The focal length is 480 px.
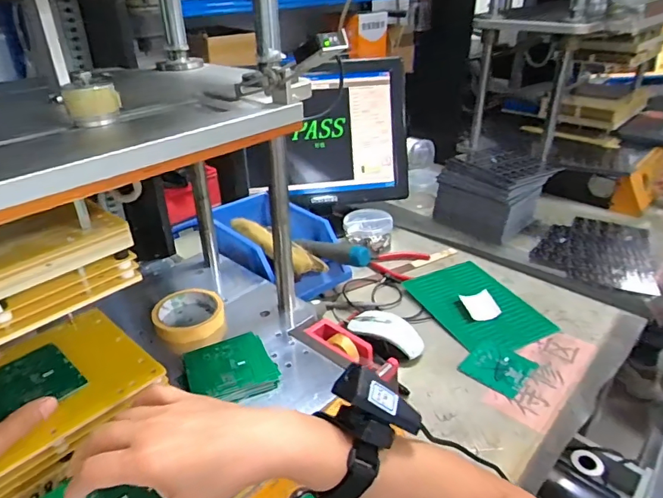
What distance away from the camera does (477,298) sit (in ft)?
2.52

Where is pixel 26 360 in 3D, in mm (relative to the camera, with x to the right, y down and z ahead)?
(-284, 103, 434)

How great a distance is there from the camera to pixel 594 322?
29.39 inches

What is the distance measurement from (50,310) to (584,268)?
2.848ft

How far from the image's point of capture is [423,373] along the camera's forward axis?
2.167 ft

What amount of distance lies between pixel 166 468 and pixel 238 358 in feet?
0.81

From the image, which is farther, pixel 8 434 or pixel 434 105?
pixel 434 105

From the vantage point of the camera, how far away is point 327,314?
757 millimetres

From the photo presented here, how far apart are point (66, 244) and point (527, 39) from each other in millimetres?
1652

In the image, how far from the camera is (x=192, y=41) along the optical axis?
6.015 feet

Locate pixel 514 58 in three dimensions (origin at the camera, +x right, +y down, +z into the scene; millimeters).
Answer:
(658, -686, 1738)

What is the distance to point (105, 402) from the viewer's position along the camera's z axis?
0.41m

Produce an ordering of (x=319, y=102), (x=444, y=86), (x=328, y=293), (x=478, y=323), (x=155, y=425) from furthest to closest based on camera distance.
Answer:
(x=444, y=86), (x=319, y=102), (x=328, y=293), (x=478, y=323), (x=155, y=425)

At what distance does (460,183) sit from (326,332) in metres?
0.52

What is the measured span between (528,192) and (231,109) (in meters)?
0.77

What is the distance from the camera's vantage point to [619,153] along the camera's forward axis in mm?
1182

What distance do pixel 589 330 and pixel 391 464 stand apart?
20.34 inches

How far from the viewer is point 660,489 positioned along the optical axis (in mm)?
692

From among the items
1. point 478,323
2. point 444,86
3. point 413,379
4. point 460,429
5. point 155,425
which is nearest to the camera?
point 155,425

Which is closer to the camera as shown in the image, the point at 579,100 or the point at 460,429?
the point at 460,429

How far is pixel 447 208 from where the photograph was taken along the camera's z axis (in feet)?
3.44

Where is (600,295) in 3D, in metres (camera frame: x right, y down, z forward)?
(0.479, 0.083, 0.860)

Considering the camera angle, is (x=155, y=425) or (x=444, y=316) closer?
(x=155, y=425)
